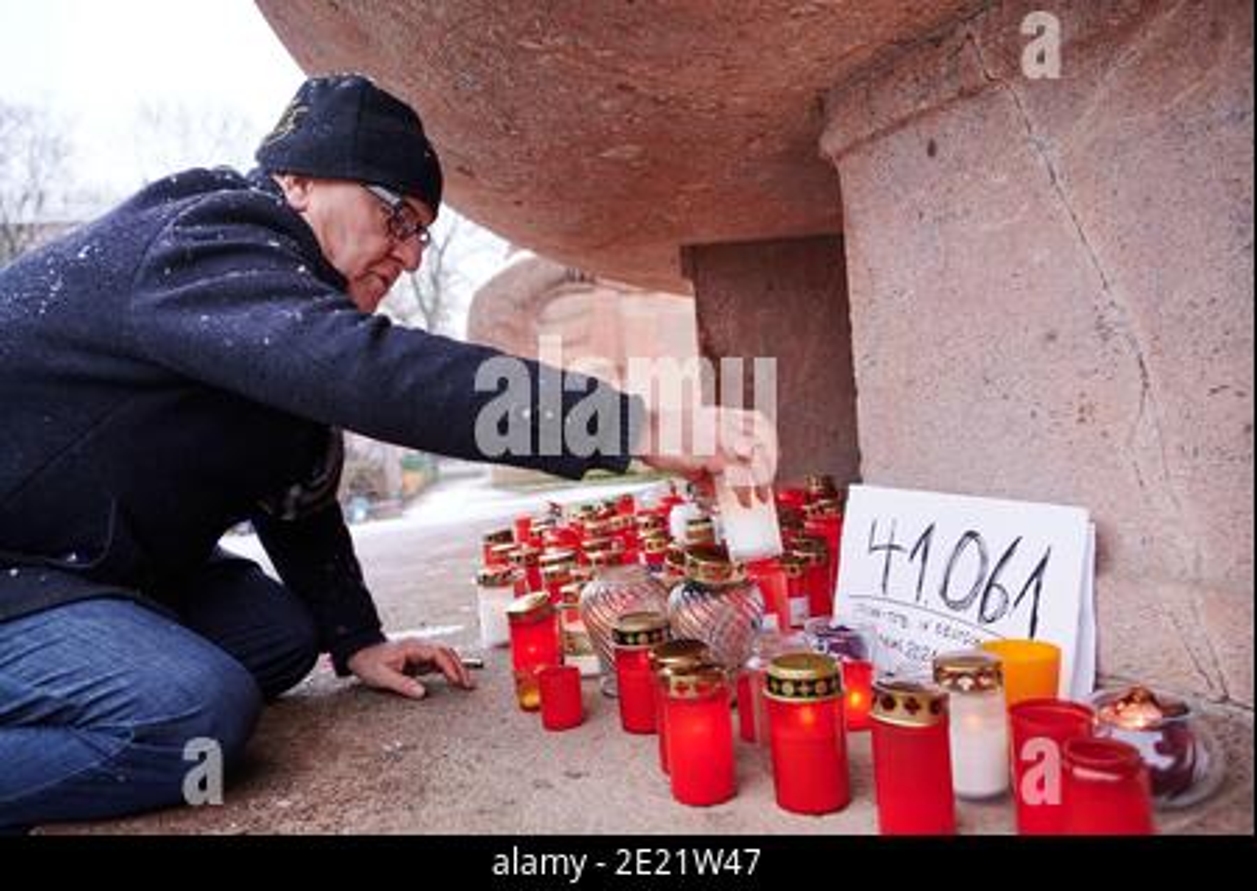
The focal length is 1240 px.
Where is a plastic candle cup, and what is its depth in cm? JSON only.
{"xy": [808, 733], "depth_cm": 114.6}
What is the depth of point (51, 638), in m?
1.359
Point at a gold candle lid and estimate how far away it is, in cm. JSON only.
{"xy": [909, 705], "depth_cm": 109.2}
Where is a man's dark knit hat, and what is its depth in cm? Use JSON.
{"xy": [353, 138], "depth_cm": 146.5}
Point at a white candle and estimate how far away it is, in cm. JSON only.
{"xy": [979, 744], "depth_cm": 114.9}
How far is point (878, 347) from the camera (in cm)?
156.9
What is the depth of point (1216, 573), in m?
1.181
